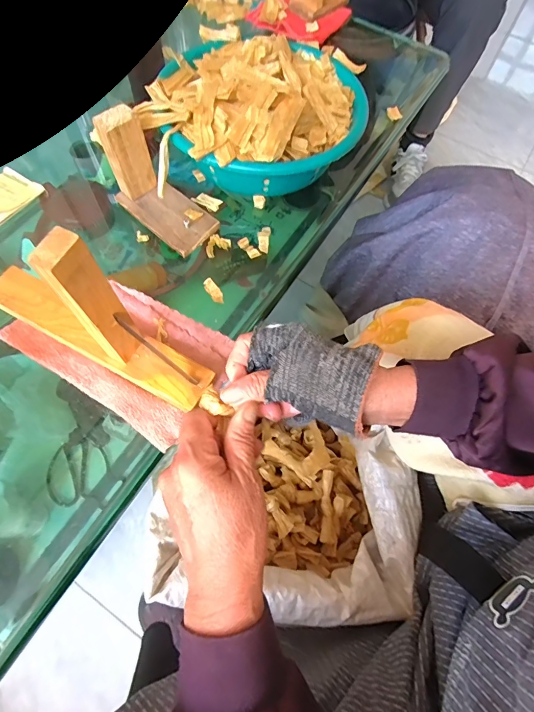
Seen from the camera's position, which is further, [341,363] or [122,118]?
[122,118]

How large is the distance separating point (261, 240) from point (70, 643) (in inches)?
29.03

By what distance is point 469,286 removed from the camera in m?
0.63

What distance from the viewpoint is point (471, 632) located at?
0.25 m

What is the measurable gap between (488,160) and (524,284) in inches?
42.45

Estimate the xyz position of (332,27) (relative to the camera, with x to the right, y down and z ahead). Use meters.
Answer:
(0.123, -0.617, 0.713)

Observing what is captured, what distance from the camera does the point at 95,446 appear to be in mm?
648

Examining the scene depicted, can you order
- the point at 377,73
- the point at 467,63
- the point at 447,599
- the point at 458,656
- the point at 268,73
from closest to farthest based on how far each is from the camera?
the point at 458,656 < the point at 447,599 < the point at 268,73 < the point at 467,63 < the point at 377,73

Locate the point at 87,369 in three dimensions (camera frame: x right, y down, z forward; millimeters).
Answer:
(-186, 13, 392)

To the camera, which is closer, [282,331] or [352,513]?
[282,331]

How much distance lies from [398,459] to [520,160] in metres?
1.47

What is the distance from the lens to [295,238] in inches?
35.90

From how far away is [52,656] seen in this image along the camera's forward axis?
0.64 metres

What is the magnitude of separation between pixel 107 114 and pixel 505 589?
0.56 metres

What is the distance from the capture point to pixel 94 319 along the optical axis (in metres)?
0.30

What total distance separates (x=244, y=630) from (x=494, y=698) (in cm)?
14.2

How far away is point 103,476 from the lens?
635mm

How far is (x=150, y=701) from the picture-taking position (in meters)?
0.28

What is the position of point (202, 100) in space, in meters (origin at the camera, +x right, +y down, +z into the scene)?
(-0.073, -0.290, 0.431)

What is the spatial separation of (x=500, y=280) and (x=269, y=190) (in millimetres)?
413

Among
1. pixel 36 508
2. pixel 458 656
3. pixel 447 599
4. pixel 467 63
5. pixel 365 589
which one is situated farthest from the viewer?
pixel 467 63

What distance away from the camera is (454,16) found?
2.736 feet

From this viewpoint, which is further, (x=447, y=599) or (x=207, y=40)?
(x=207, y=40)
